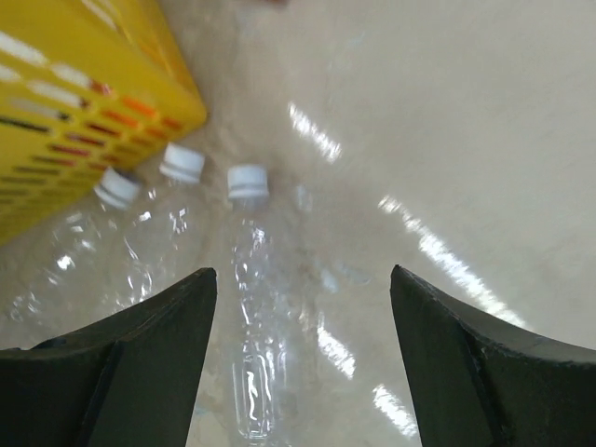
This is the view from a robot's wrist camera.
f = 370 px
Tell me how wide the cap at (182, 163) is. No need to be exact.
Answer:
29 mm
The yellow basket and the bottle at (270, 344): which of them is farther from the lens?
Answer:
the bottle
